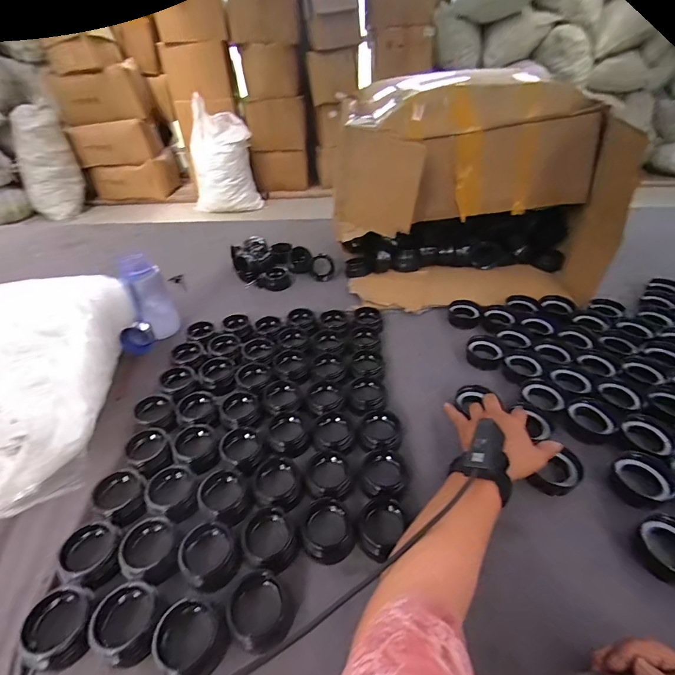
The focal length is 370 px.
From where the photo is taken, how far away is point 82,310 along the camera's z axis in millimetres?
608

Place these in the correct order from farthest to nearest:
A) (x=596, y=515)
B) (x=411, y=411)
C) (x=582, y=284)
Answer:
(x=582, y=284) > (x=411, y=411) > (x=596, y=515)

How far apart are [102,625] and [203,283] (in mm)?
746

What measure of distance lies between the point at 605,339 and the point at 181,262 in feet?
4.364

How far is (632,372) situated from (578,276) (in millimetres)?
349

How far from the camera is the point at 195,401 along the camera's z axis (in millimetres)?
603

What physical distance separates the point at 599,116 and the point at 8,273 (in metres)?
1.614

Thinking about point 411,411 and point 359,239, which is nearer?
point 411,411

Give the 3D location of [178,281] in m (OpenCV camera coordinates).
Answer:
(-0.422, -0.149, 0.969)

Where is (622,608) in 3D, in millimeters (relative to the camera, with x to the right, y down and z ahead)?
(299, 285, 384)

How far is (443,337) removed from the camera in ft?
2.628

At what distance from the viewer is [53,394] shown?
0.500 meters

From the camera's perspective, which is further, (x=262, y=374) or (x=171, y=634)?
(x=262, y=374)

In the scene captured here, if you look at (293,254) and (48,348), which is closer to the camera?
(48,348)

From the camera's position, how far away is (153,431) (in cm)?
54.2

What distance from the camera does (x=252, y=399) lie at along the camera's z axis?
60.8 cm

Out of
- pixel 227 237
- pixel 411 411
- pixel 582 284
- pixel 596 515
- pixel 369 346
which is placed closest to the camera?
pixel 596 515

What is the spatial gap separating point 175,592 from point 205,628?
6.1 cm

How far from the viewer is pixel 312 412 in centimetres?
59.6

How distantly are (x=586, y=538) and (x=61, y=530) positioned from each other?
64.8cm

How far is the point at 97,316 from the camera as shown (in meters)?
0.622

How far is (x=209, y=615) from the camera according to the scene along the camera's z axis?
0.371m

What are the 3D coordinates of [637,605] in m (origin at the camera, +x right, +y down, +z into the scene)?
(0.314, 0.280, 0.383)
